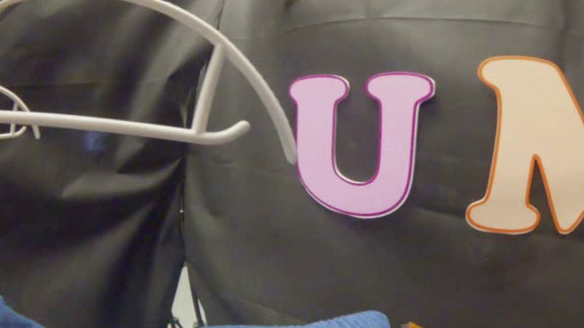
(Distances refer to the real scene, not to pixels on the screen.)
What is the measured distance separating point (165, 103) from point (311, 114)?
41.5 centimetres

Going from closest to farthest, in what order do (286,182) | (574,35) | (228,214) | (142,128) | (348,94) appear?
(142,128) → (574,35) → (348,94) → (286,182) → (228,214)

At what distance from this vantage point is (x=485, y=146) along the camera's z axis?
39.3 cm

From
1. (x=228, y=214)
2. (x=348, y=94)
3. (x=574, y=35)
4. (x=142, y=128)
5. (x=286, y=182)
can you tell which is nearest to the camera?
(x=142, y=128)

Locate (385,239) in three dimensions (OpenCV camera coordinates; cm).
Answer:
(15.5, 14.5, 48.9)

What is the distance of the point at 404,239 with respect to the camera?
0.469m

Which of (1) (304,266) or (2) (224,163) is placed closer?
(1) (304,266)

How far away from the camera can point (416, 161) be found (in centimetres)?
46.2

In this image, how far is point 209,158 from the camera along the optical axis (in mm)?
770

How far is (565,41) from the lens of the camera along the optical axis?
1.005 ft

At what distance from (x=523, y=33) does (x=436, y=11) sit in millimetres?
160

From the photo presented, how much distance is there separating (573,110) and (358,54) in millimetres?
387

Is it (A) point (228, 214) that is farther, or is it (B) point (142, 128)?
(A) point (228, 214)

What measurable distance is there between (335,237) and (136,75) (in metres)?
0.662

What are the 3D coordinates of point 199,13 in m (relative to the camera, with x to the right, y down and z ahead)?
(-0.310, -0.507, 0.799)

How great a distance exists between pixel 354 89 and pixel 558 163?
372 millimetres

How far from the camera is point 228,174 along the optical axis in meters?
0.728

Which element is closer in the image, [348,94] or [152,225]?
[348,94]

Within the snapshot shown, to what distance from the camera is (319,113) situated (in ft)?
1.931

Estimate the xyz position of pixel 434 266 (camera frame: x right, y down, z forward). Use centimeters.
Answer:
(22.3, 18.6, 43.3)

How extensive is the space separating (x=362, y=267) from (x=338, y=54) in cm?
45.6

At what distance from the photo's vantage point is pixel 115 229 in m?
0.653

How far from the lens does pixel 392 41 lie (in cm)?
49.8
